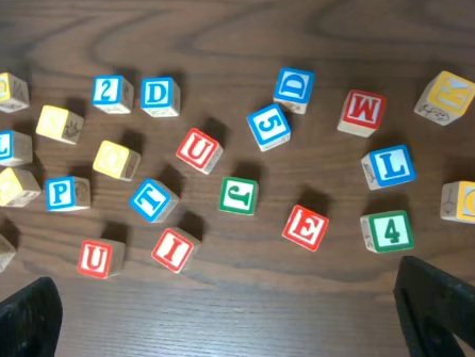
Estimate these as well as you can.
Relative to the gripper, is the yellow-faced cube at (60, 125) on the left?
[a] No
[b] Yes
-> [b]
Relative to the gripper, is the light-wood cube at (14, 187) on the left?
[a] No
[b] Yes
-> [b]
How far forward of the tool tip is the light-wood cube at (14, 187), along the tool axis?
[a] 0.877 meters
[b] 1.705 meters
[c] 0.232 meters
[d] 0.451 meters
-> [c]
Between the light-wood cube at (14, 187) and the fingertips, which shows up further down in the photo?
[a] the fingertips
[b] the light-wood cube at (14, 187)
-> [a]
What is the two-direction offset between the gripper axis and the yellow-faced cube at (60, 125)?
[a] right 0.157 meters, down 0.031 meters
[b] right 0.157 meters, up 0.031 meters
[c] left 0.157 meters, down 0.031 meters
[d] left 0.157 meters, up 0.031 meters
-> [c]
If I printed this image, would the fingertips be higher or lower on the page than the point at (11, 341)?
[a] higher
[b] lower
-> [a]
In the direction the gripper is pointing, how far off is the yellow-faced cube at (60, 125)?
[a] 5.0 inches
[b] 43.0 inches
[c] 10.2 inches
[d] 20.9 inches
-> [c]
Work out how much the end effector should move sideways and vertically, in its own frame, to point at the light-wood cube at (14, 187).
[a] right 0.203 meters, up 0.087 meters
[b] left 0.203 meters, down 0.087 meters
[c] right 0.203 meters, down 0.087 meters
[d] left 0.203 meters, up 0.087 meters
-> [b]
